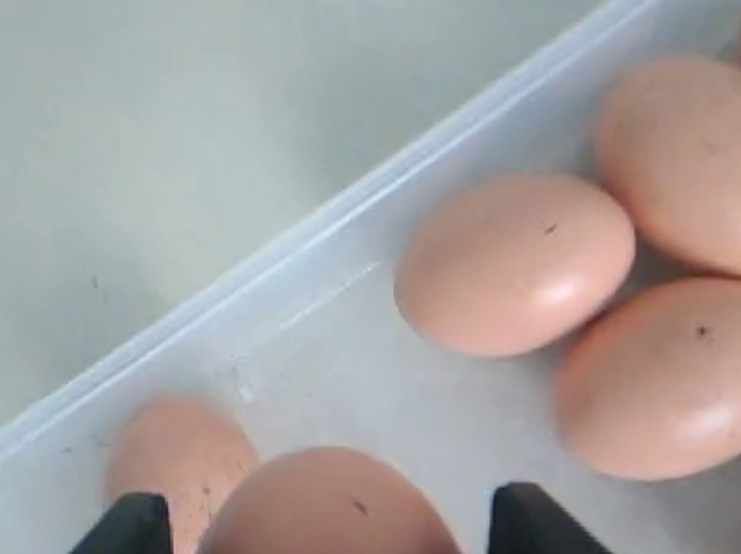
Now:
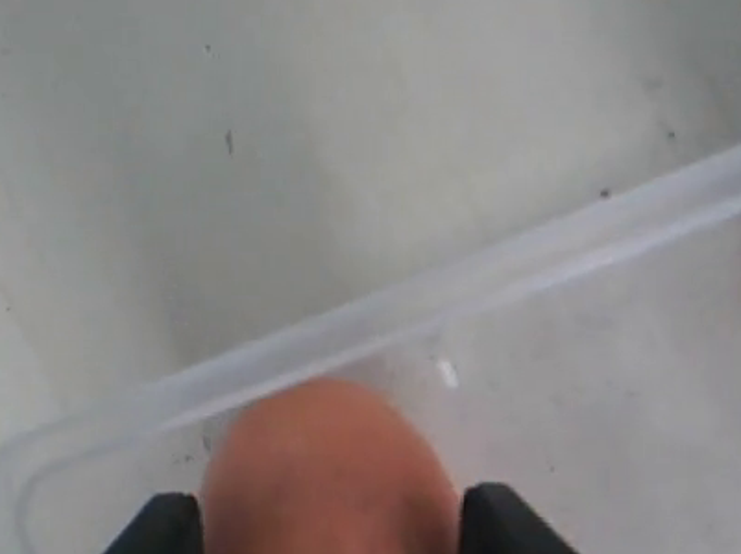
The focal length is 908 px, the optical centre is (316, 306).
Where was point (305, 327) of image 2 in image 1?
[156, 384]
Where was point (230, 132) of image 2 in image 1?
[91, 274]
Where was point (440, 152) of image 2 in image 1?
[217, 262]
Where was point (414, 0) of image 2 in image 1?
[186, 180]
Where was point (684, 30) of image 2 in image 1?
[335, 171]
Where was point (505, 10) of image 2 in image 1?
[237, 177]
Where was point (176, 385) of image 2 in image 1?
[81, 438]
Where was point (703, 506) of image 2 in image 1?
[406, 439]
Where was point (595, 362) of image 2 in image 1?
[329, 367]
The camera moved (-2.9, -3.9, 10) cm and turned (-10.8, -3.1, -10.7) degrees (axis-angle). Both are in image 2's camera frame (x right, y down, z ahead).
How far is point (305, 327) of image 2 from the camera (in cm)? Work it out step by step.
Match in image 1: (156, 384)
Lens distortion: small
Without the rotation = (156, 384) rotated by (10.8, 3.1, 10.7) degrees = (210, 187)
Shift in y = 187 − 327 = -140 px
Pixels from centre = 187 − 306 = -119 px
Depth = (focal length × move down − pixels from centre × move ahead) / shift = (908 × (-3.9) − (-119) × 10) / (-140) = (-3541.2 − (-1190)) / (-140) = -2351.2 / (-140) = 16.8 cm
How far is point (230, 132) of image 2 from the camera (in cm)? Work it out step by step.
Match in image 1: (91, 274)
Lens distortion: small
Without the rotation = (91, 274) rotated by (10.8, 3.1, 10.7) degrees = (163, 64)
Shift in y = 64 − 132 = -68 px
Pixels from centre = 64 − 306 = -242 px
Depth = (focal length × move down − pixels from centre × move ahead) / shift = (908 × (-3.9) − (-242) × 10) / (-68) = (-3541.2 − (-2420)) / (-68) = -1121.2 / (-68) = 16.5 cm
